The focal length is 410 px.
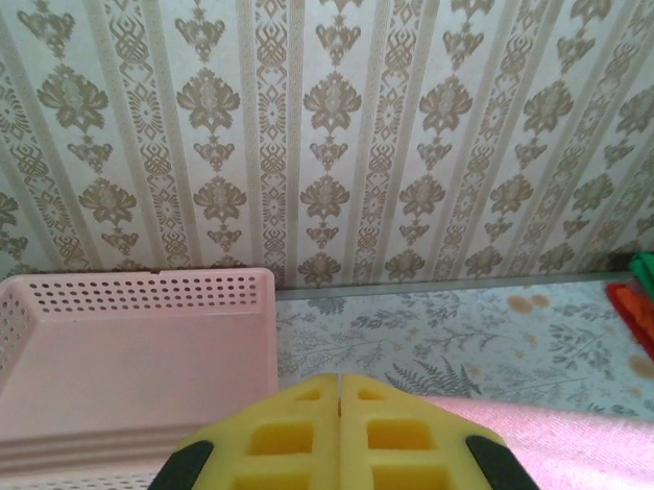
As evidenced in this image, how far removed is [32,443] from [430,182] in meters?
0.572

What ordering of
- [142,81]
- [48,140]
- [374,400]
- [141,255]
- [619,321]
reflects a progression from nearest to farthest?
[374,400] < [142,81] < [48,140] < [141,255] < [619,321]

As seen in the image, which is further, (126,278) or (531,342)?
(531,342)

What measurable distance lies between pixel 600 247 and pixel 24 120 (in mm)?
871

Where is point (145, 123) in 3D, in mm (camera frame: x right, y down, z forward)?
(-208, -139, 465)

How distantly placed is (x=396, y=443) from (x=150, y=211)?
53.7cm

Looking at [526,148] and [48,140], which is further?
[526,148]

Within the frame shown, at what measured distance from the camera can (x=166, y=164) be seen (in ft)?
1.645

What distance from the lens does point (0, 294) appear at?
0.494m

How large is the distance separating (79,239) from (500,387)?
1.979ft

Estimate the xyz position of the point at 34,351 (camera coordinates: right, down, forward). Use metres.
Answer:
(-0.377, 0.138, 0.523)

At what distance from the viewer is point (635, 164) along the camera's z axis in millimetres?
598

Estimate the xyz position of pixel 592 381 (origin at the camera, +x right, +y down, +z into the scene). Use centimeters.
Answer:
(36.8, 18.8, 55.3)

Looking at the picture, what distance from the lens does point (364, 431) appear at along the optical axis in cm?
6.7

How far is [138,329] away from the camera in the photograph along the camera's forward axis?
55.9 centimetres

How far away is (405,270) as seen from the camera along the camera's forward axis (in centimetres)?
68.0

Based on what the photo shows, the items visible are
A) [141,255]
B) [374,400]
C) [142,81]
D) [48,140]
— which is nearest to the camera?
[374,400]

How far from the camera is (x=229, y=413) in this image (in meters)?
0.485

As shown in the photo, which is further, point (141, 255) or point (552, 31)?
point (141, 255)

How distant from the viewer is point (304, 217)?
1.907 feet

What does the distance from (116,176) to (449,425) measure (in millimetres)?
532

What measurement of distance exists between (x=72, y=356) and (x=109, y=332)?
0.164 ft

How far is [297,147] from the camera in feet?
1.674
